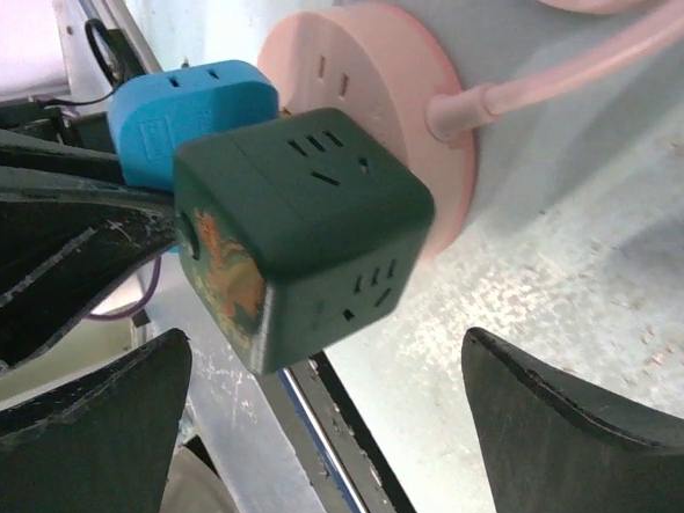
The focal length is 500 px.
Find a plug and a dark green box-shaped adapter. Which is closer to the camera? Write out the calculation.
Plug: at (194, 101), depth ≈ 15.3 cm
Dark green box-shaped adapter: at (306, 211), depth ≈ 12.6 cm
Compare the depths: 12.6 < 15.3
Answer: dark green box-shaped adapter
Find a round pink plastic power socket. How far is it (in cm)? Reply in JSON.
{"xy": [354, 58], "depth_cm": 15.0}
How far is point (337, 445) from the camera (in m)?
0.342
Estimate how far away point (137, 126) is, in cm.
15.0
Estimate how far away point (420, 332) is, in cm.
22.3
